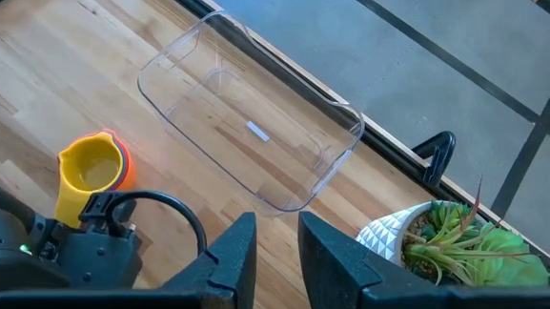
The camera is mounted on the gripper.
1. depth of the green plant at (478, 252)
about 281 millimetres
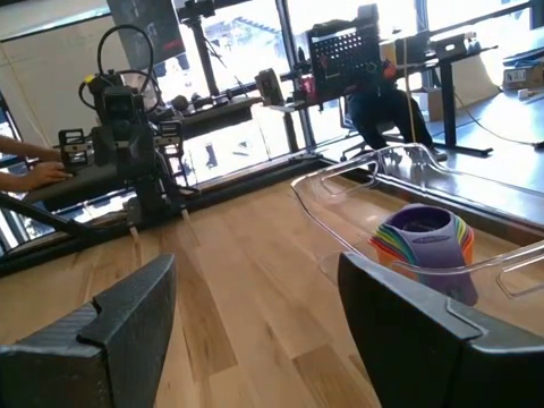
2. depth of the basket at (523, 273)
about 344 millimetres
